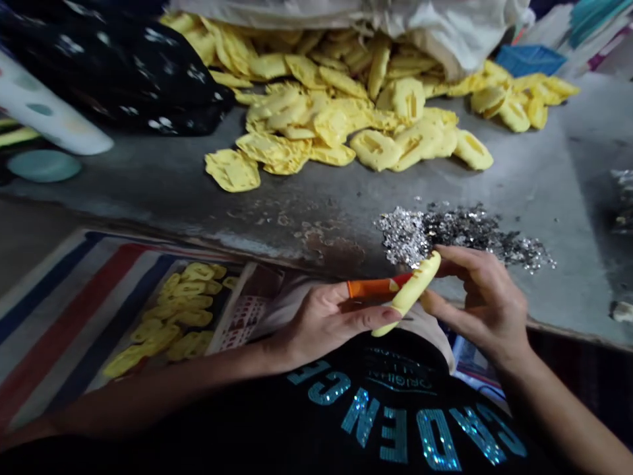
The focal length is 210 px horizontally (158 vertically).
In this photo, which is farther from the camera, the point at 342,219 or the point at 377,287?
the point at 342,219

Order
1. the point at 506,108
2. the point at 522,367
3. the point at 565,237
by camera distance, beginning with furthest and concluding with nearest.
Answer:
the point at 506,108
the point at 565,237
the point at 522,367

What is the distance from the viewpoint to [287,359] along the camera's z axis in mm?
190

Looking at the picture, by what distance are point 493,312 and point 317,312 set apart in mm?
148

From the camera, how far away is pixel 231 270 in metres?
1.007

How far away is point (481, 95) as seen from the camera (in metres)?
0.458

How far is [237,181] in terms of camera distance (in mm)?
374

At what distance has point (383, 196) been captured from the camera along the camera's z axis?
1.172 feet

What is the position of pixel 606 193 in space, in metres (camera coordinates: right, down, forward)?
(0.603, -0.123, 0.330)

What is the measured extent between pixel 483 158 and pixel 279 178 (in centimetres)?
39.5

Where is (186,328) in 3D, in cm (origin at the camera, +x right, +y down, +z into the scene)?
(-48.2, 46.3, 94.9)

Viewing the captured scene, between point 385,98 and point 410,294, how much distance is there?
1.831 feet

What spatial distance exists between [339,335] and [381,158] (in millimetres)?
361

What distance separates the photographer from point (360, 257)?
0.998ft

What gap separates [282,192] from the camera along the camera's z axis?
1.211 ft

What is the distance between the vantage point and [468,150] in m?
0.361

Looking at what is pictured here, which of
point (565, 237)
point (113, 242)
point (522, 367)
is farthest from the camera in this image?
point (113, 242)

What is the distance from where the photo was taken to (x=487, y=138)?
1.412 feet

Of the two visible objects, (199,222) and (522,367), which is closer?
(522,367)

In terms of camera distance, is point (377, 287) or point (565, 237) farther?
point (565, 237)

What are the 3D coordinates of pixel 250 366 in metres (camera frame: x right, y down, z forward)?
(-0.054, 0.145, 0.199)

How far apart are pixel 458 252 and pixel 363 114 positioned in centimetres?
44.8

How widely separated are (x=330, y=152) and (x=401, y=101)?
23.9 centimetres
